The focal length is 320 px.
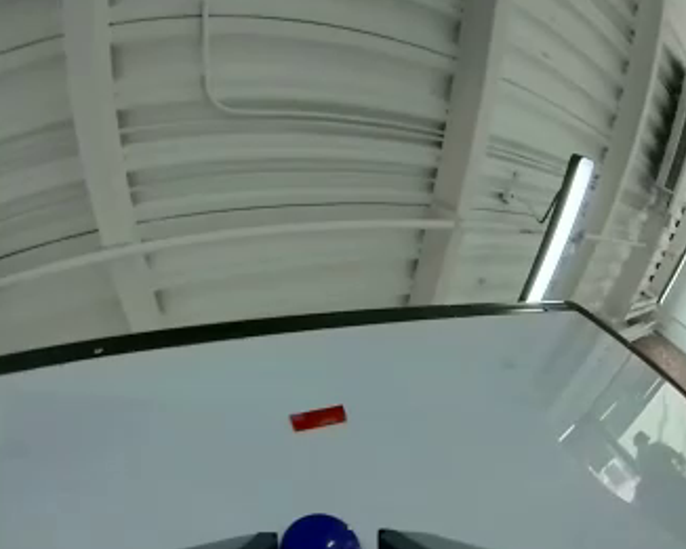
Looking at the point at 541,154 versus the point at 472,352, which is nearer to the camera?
the point at 472,352

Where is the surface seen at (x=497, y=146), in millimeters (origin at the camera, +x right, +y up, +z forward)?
(893, 791, 1840)

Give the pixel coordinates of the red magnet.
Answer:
(318,419)

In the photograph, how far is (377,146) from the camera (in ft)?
5.116

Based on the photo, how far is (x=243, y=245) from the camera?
1458 mm

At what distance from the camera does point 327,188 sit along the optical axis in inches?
60.52

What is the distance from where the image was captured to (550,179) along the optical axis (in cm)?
216.7

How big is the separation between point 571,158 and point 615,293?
289.9 centimetres

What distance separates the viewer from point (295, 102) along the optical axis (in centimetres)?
130.5

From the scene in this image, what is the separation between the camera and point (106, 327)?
4.162 feet

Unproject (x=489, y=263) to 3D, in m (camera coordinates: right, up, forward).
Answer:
(1.044, 0.111, 2.249)

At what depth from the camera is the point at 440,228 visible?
5.336 feet

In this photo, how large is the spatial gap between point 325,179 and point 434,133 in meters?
0.639

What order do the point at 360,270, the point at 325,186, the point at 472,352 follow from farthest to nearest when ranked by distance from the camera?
the point at 360,270, the point at 325,186, the point at 472,352

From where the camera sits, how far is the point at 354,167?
1.555 metres

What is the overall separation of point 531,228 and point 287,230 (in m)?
1.807

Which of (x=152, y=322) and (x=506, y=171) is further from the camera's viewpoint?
(x=506, y=171)

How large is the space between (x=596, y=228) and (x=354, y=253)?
2.375 meters
